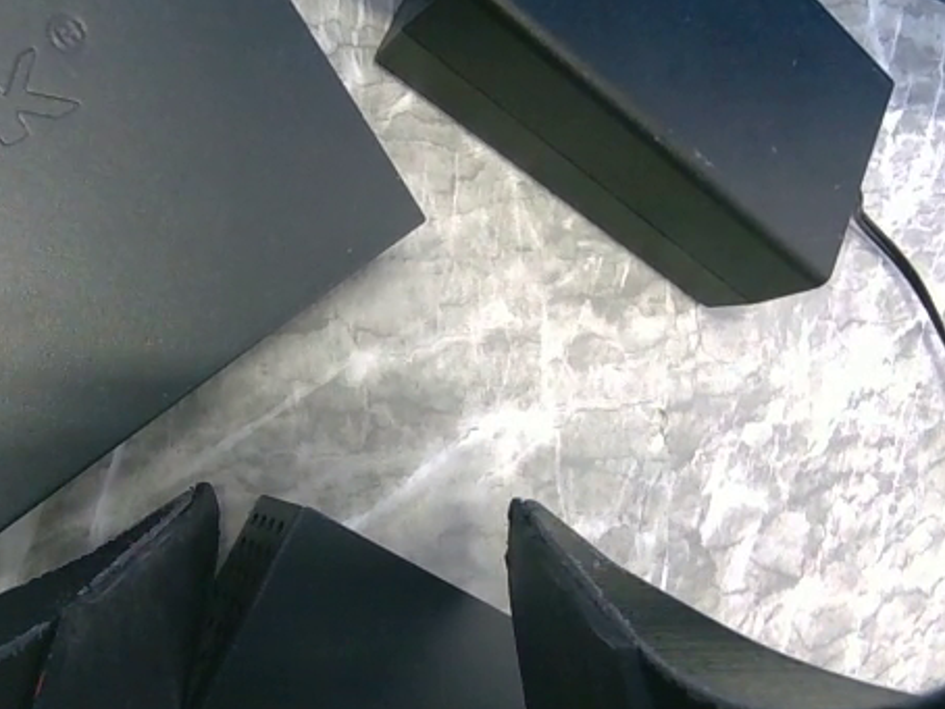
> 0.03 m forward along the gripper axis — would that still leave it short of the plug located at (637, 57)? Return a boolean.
True
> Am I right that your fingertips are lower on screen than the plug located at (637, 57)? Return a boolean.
True.
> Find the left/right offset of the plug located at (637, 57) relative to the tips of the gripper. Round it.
Right: 0.05 m.
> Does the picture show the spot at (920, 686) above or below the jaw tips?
Below.
